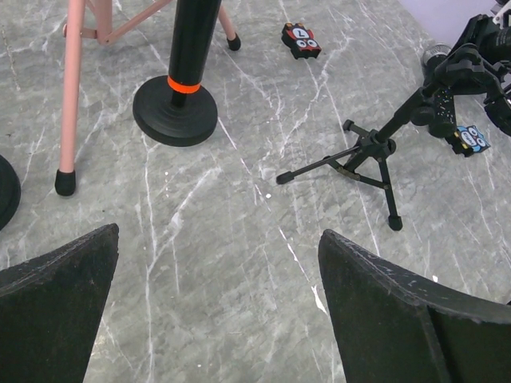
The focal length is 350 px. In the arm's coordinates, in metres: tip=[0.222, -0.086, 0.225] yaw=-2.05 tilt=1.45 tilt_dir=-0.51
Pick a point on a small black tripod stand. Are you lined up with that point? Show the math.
Small black tripod stand: pixel (464, 65)
Going straight down, the gripper lands at: (162, 326)
Error right in the image ~ 0.214 m
Error up in the image ~ 0.190 m
Image right, in the arm's axes = (cos(yaw), sin(yaw)) = (cos(-2.05), sin(-2.05)) = (-0.461, -0.887)
Image up, in the arm's axes = (-sin(yaw), cos(yaw)) = (0.887, -0.461)
Move = error right * image right + error up * image up = 0.214 * (-0.461, -0.887) + 0.190 * (0.887, -0.461) = (0.070, -0.277) m
Goal = tip + move = (0.222, -0.086) + (0.070, -0.277) = (0.292, -0.363) m
Length of the move = sqrt(0.070**2 + (-0.277)**2) = 0.286 m
Lined up (within 0.02 m)? 0.286 >= 0.02, so no
